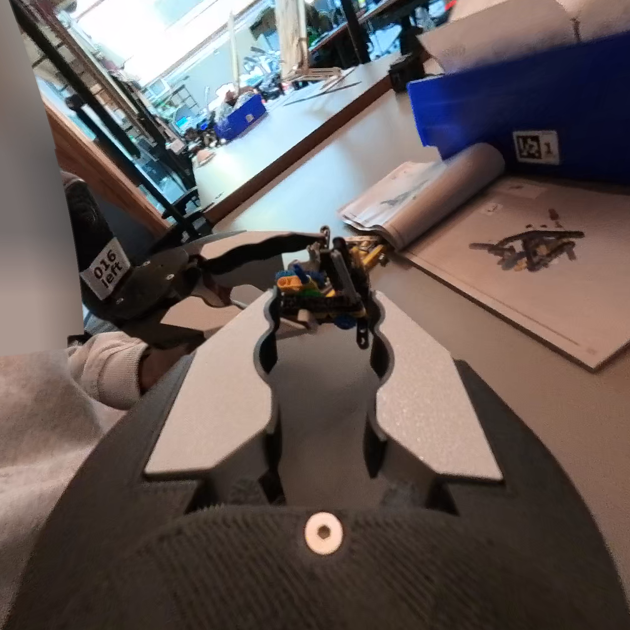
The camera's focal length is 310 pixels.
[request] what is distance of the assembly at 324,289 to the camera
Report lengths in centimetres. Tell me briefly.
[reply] The assembly at 324,289 appears at a camera distance of 18.4 centimetres.
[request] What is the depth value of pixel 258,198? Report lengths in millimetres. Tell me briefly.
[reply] Pixel 258,198 is at a depth of 752 millimetres.
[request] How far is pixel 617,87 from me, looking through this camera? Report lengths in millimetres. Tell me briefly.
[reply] In camera coordinates, pixel 617,87 has a depth of 184 millimetres.
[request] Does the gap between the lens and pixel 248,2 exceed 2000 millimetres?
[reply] Yes
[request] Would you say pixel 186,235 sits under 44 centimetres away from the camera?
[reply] No
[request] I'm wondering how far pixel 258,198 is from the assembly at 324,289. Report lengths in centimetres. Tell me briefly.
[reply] The actual distance between the assembly at 324,289 and pixel 258,198 is close to 64.2 centimetres.
